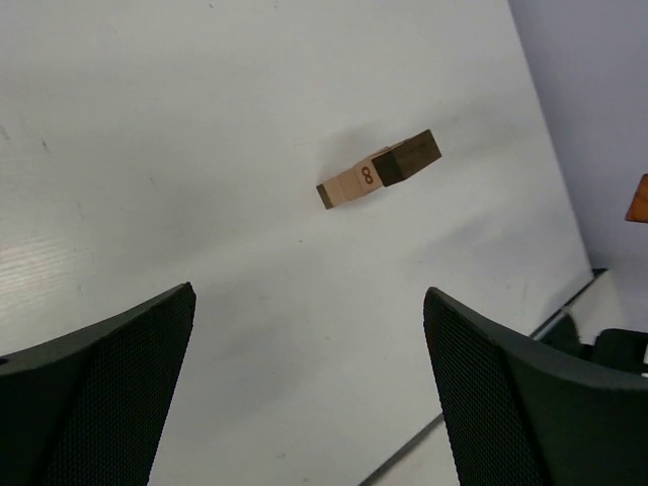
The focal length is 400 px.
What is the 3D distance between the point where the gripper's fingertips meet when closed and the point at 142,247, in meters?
0.260

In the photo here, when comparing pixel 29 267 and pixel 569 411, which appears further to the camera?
pixel 29 267

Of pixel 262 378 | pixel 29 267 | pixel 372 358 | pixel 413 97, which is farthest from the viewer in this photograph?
pixel 413 97

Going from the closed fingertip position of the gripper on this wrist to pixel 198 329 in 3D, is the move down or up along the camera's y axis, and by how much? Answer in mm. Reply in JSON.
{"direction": "down", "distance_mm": 62}

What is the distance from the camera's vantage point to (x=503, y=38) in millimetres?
716

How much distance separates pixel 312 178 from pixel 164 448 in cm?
30.8

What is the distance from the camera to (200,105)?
0.401 m

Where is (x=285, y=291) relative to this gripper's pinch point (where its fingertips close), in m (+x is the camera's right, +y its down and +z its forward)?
(-0.034, 0.031, 0.277)

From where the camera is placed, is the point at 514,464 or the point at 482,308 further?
the point at 482,308

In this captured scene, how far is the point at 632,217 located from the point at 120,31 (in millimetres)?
441

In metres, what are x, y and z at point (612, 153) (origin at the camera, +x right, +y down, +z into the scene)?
(0.537, -0.171, 0.726)

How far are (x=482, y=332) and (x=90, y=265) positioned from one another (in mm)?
333

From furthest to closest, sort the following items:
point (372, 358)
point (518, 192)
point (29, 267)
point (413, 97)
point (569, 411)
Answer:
point (518, 192) → point (413, 97) → point (372, 358) → point (29, 267) → point (569, 411)

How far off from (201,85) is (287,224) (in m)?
0.167

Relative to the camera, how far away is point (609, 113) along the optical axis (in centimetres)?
70.8

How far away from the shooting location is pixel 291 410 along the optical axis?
1.354ft

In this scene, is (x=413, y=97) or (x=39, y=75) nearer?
(x=39, y=75)

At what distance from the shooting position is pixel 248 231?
1.352 ft

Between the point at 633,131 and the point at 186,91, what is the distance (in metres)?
0.748

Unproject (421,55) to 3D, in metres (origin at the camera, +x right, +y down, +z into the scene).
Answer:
(0.149, -0.286, 0.591)

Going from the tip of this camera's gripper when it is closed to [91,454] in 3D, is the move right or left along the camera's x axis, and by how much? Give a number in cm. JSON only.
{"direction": "left", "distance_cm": 4.4}

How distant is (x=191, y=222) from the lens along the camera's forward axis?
38.2 centimetres

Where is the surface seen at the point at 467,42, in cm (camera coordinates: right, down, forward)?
(24.2, -34.0, 65.7)

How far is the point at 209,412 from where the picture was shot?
369mm

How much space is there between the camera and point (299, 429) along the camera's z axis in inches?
16.32

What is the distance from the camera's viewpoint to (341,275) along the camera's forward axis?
0.467m

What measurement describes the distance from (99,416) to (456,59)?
0.696 meters
